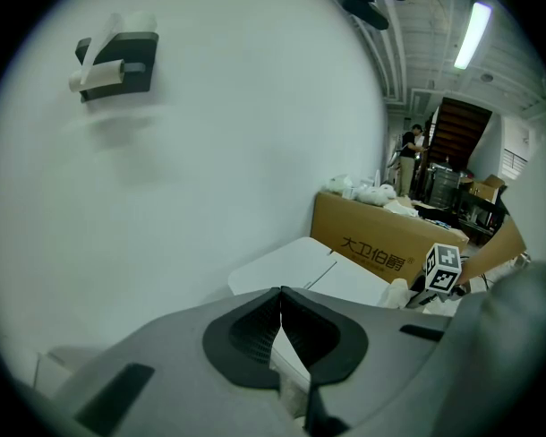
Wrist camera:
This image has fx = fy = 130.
The surface at x=268, y=188 is at a depth of 51.2 cm.
For the surface at x=381, y=146 versus the surface at x=377, y=190, closer to the camera is the surface at x=377, y=190.
The surface at x=274, y=278 sits 38.0 cm from the camera.
The Euclidean distance from the surface at x=381, y=146 to the surface at x=377, y=190 measures 283.0 cm.
In this photo, of the surface at x=168, y=161 and the surface at x=231, y=198, the one closer to the camera is the surface at x=168, y=161.
The distance from the camera to the surface at x=220, y=261 comes out to 45.6 cm.
